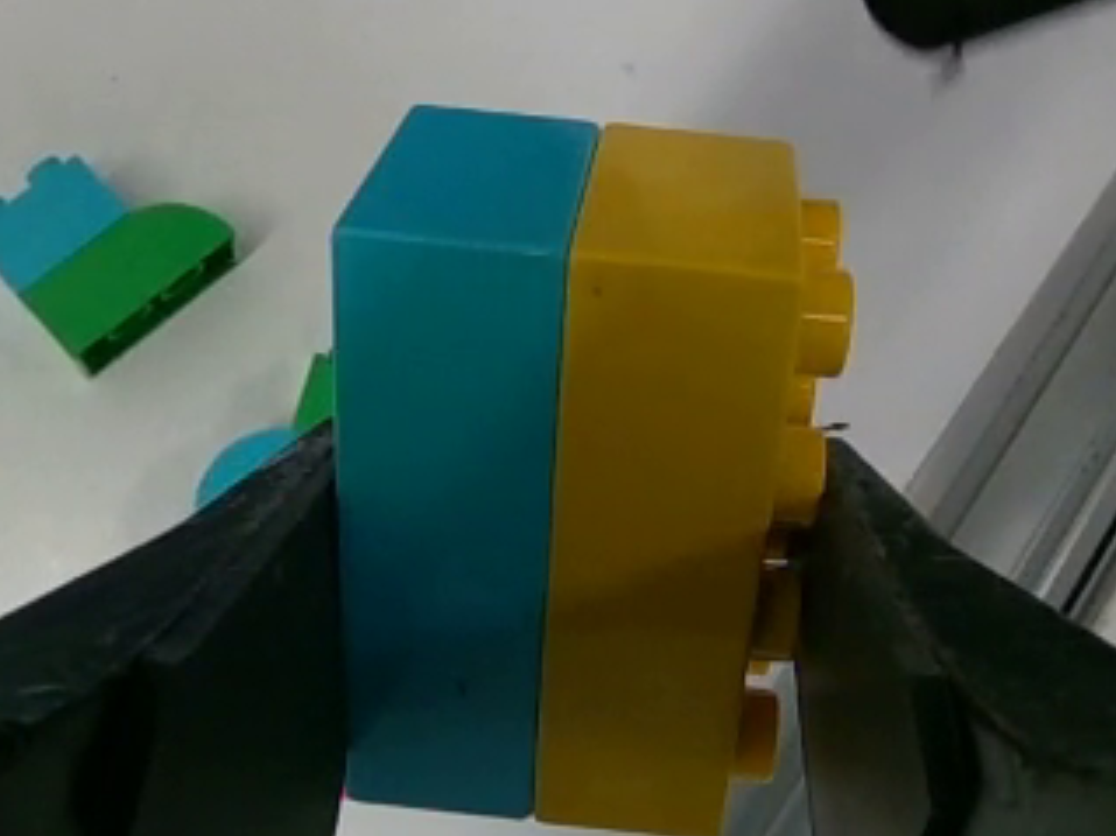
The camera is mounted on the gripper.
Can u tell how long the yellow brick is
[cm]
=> Around 6.8 centimetres
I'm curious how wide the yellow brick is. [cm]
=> Around 2.3 centimetres
